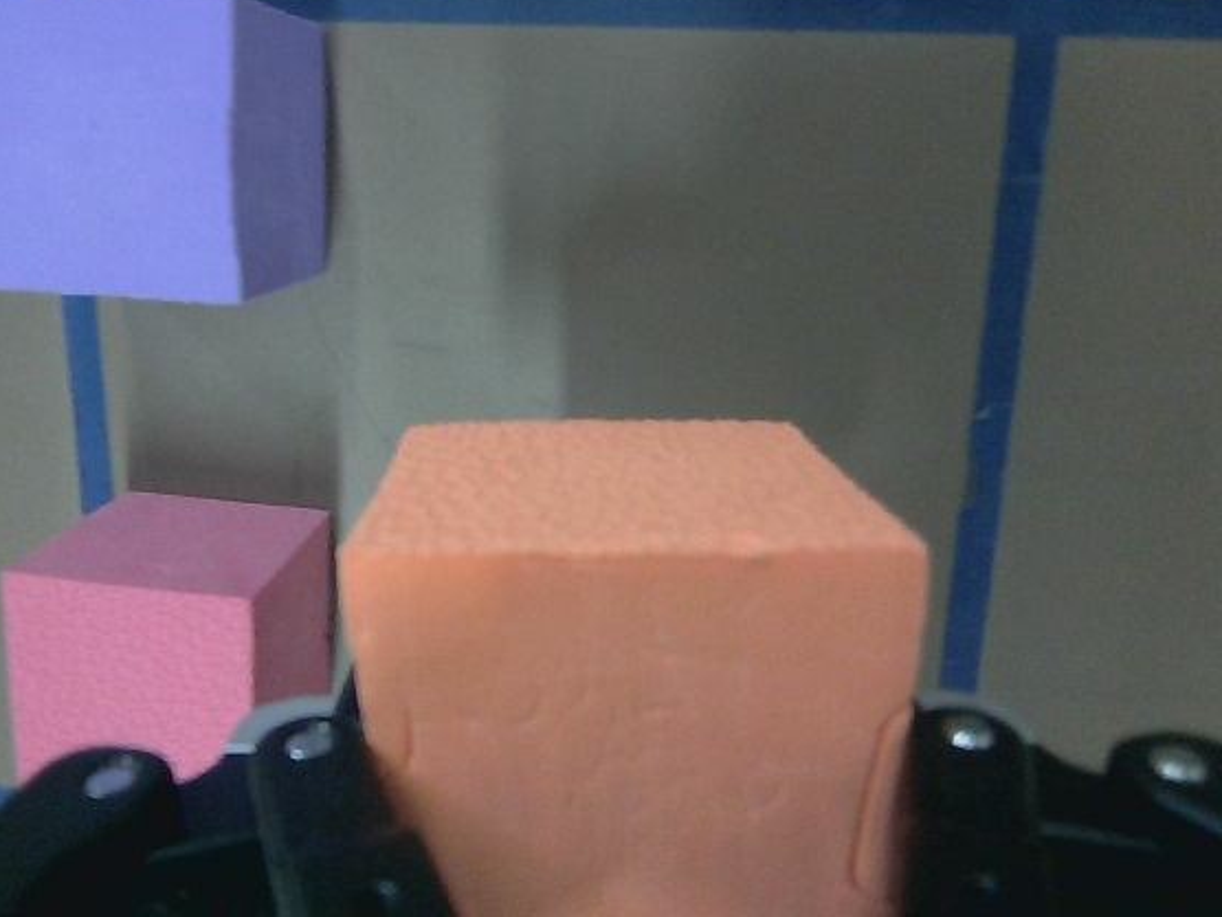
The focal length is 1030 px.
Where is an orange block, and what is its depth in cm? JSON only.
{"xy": [634, 632], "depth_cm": 10.4}
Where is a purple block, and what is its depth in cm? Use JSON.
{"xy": [146, 124], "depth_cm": 20.1}
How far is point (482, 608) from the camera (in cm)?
10.3
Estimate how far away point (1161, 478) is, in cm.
25.6
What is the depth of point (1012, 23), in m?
0.236
